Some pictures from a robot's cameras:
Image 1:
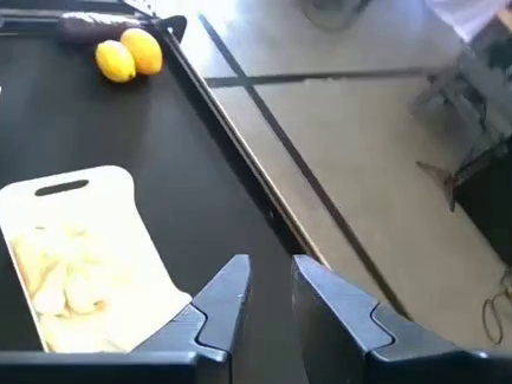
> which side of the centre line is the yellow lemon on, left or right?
left
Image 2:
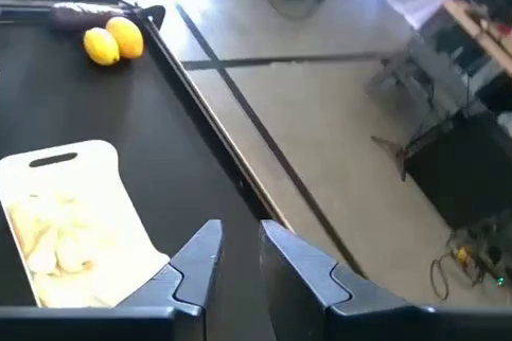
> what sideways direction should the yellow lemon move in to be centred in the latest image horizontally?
right
